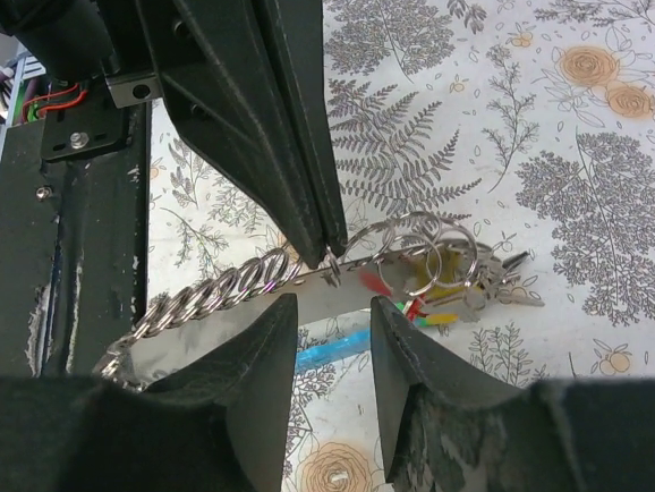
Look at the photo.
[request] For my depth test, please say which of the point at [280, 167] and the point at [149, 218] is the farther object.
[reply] That's the point at [149, 218].
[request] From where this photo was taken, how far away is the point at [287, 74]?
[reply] I'd say 11.8 centimetres.
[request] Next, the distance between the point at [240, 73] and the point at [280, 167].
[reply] Looks like 2.6 centimetres.
